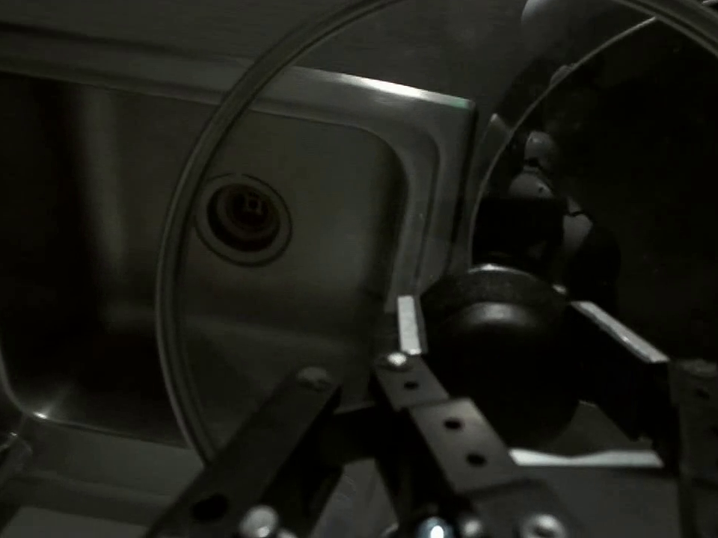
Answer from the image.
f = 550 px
Depth order question: does the point at [513, 333] come after the point at [371, 32] going away from the camera? Answer yes or no.
No.
What distance is the point at [283, 397] from the camera at?
11.2 cm.
Find the depth of the point at [149, 74].
39.4 cm.
distance from camera to the point at [360, 291]?
66.3 cm.
